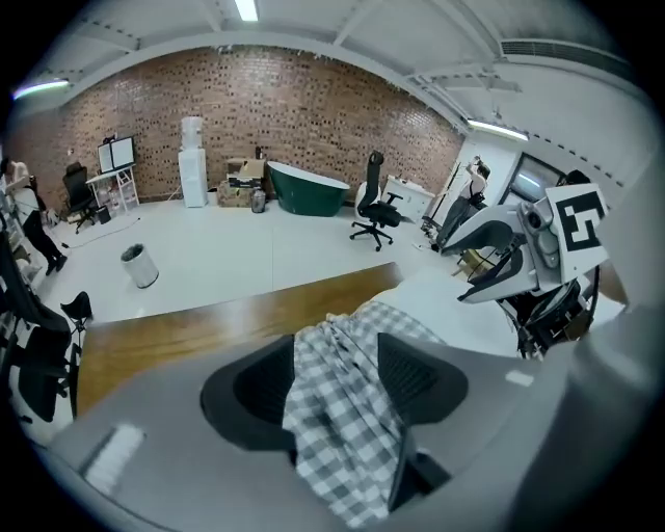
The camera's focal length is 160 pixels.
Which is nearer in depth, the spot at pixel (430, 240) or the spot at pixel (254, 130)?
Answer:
The spot at pixel (254, 130).
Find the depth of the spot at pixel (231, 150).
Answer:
Approx. 1.87 m.
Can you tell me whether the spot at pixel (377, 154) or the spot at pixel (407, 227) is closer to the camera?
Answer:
The spot at pixel (377, 154).
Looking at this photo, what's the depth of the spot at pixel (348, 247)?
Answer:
Approx. 2.02 m.
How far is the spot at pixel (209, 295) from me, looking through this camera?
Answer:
Approx. 1.04 m.
